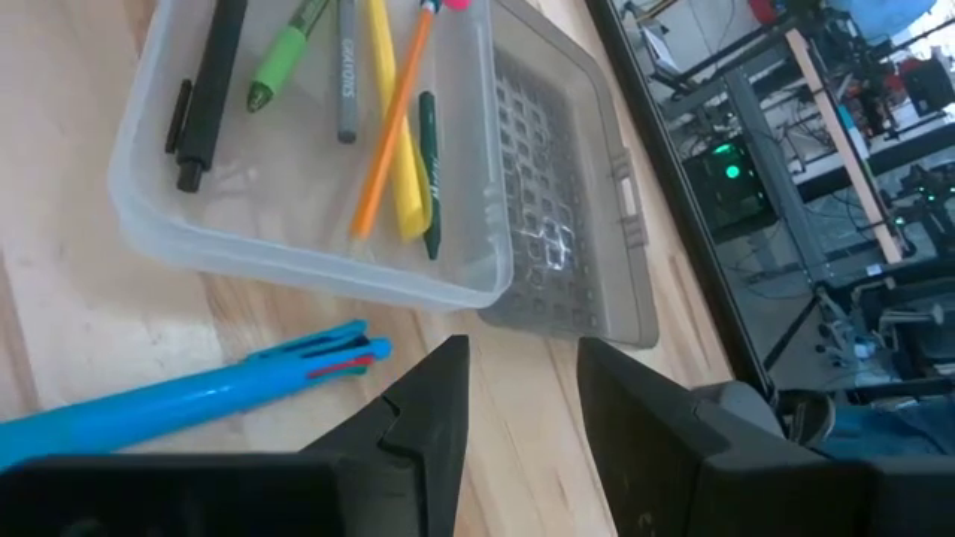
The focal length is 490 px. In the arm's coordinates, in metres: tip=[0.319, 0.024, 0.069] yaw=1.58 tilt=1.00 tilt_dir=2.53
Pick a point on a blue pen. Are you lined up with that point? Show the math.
Blue pen: at (97, 425)
Where the gripper would land if lowered straight down: (333, 396)
Error right in the image ≈ -0.066 m
Error up in the image ≈ -0.015 m
Image right, in the arm's axes = (cos(yaw), sin(yaw)) = (cos(1.58), sin(1.58)) = (-0.009, 1.000)
Image up, in the arm's axes = (-sin(yaw), cos(yaw)) = (-1.000, -0.009)
Move = error right × image right + error up × image up = -0.066 × (-0.009, 1.000) + (-0.015) × (-1.000, -0.009) = (0.016, -0.066) m
Target = tip + move = (0.319, 0.024) + (0.016, -0.066) = (0.335, -0.042) m
Distance to move = √(0.016² + (-0.066)²) = 0.068 m
Lined up (within 0.02 m)? 0.068 ≥ 0.02, so no
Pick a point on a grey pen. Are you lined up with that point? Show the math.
Grey pen: at (346, 61)
Where the gripper would land if lowered straight down: (333, 396)
Error right in the image ≈ -0.015 m, ignoring height (the point only appears right of the landing spot because of the viewpoint)
Error up in the image ≈ 0.142 m
Image right, in the arm's axes = (cos(yaw), sin(yaw)) = (cos(1.58), sin(1.58)) = (-0.009, 1.000)
Image up, in the arm's axes = (-sin(yaw), cos(yaw)) = (-1.000, -0.009)
Move = error right × image right + error up × image up = -0.015 × (-0.009, 1.000) + 0.142 × (-1.000, -0.009) = (-0.142, -0.016) m
Target = tip + move = (0.319, 0.024) + (-0.142, -0.016) = (0.177, 0.008) m
Distance to move = √((-0.142)² + (-0.016)²) = 0.143 m
Lined up (within 0.02 m)? 0.143 ≥ 0.02, so no
